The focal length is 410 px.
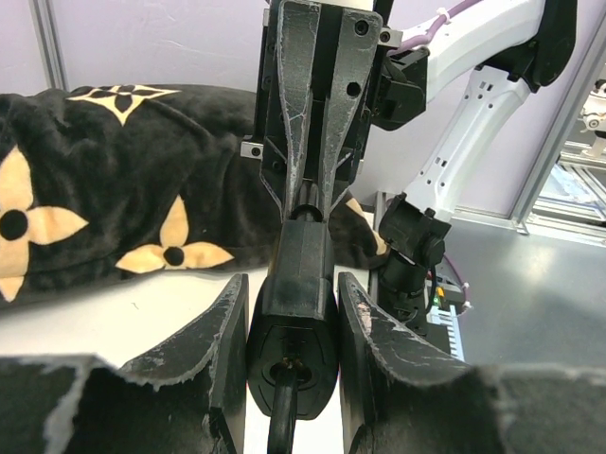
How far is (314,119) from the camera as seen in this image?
21.7cm

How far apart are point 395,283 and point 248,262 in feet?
0.726

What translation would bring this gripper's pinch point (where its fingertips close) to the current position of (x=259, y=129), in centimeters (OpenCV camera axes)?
(-2.5, -8.2, 11.3)

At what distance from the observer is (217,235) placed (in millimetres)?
594

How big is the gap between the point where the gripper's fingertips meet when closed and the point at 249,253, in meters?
0.472

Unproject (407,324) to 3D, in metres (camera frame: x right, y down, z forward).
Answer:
(0.144, 0.135, 0.562)

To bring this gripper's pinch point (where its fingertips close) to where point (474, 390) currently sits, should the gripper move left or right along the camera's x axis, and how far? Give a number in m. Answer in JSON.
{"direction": "right", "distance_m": 0.017}

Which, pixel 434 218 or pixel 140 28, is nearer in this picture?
pixel 434 218

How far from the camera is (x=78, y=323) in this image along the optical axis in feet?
1.673

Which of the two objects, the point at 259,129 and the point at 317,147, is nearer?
the point at 317,147

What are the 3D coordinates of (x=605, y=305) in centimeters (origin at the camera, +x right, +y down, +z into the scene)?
(49.7, 12.8, 66.8)

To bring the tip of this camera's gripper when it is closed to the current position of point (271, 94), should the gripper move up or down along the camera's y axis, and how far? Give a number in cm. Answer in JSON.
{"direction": "up", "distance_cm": 9.5}

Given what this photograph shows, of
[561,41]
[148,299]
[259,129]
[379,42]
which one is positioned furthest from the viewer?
[148,299]

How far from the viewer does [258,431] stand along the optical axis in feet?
0.183

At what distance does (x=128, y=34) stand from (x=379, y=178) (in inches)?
23.30

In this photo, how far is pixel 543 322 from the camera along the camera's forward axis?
614mm

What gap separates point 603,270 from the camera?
0.749m

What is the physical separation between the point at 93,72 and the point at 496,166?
34.04 inches

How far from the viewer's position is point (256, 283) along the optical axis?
23.94 inches

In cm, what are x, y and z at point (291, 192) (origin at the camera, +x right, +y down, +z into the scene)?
(-0.6, -1.6, 19.6)

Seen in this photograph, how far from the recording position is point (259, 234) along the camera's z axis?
0.612 m

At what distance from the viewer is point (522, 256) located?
757 mm

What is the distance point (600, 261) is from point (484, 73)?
20.36 inches

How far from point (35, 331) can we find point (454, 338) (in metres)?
0.541

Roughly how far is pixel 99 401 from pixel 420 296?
2.026 feet

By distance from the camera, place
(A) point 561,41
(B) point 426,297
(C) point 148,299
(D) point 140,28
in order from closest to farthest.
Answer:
(A) point 561,41 < (C) point 148,299 < (B) point 426,297 < (D) point 140,28
